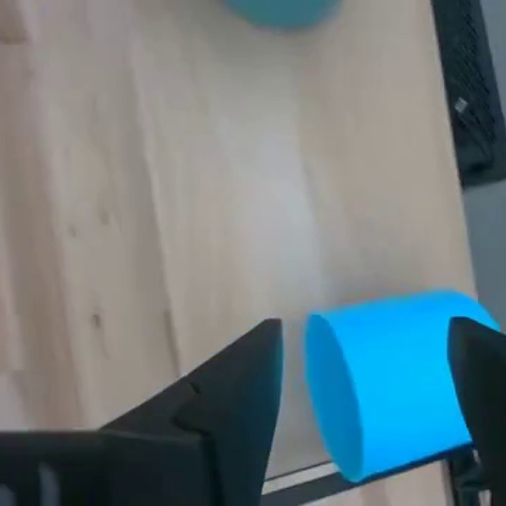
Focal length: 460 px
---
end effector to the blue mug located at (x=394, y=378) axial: 8 cm
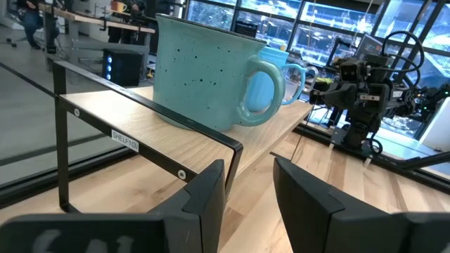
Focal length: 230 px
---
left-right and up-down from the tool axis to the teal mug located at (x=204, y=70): 3 cm to the left; 4 cm up
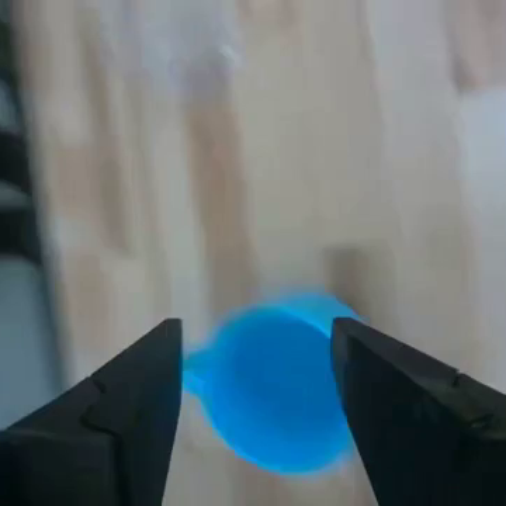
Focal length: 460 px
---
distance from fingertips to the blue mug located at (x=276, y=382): 15 cm
